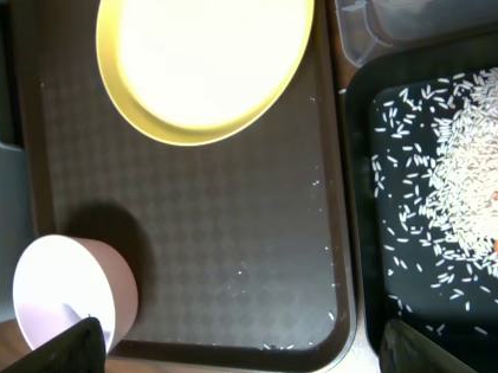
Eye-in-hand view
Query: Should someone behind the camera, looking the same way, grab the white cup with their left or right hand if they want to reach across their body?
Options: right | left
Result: right
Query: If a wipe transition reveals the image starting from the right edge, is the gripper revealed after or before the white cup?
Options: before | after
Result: before
